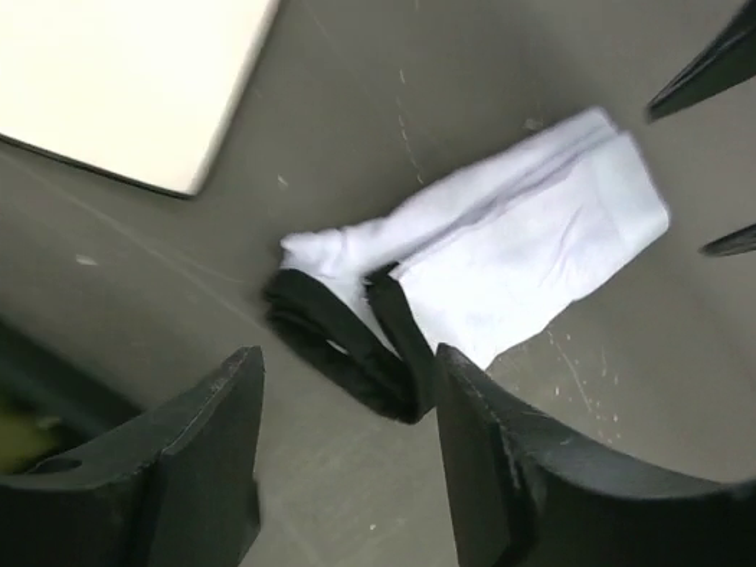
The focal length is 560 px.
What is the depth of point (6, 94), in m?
0.29
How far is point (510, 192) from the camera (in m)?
0.31
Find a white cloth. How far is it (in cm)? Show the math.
Position in the image: (519, 233)
Endpoints: (448, 177), (518, 341)
Size in pixels = sqrt((518 - 448)^2 + (341 - 177)^2) = 178 px
Physical size ≈ 10.1 cm
Depth = focal length * physical size / size in pixels = 560 * 10.1 / 178 = 31.8 cm
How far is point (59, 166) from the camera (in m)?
0.30
